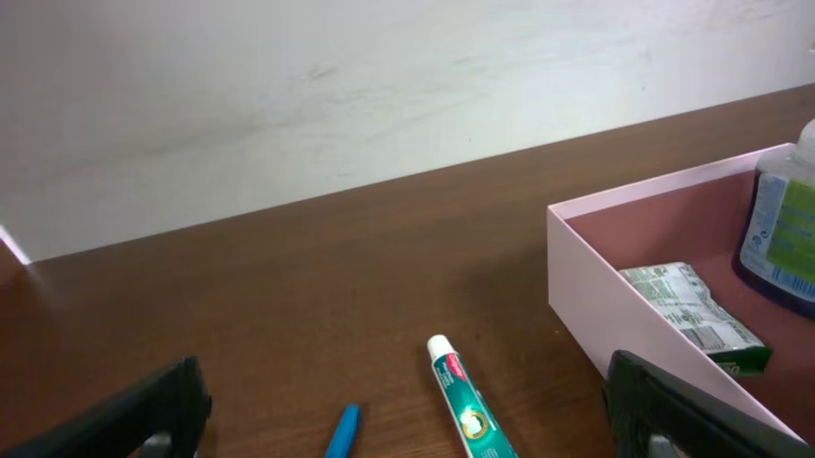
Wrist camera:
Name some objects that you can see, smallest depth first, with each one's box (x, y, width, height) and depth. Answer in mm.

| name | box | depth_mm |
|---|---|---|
| green toothpaste tube | [428, 335, 90, 123] | 235 |
| green white packet | [620, 262, 152, 115] | 283 |
| pink cardboard box | [548, 144, 267, 299] | 318 |

